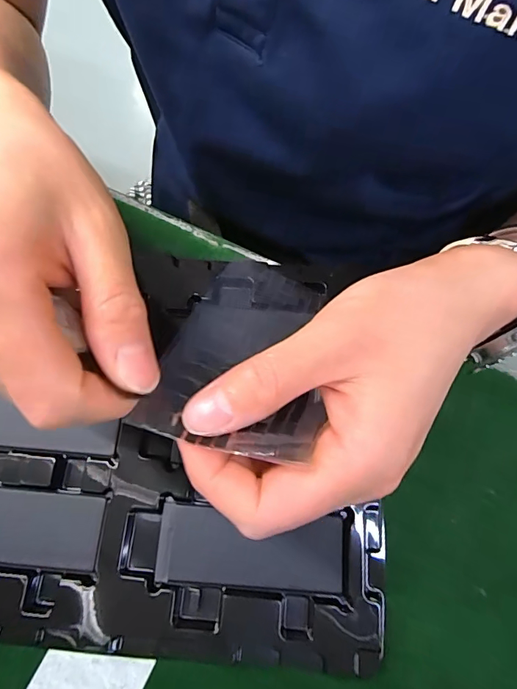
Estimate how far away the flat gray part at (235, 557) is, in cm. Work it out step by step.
Edge pixels: (158, 542), (342, 554)
Real size ≈ 9.6 cm
Size in the image = √((342 - 158)² + (554 - 542)²) = 184 px
Focal length ≈ 430 px
Depth = focal length × real size / size in the image = 430 × 9.6 / 184 = 22.4 cm
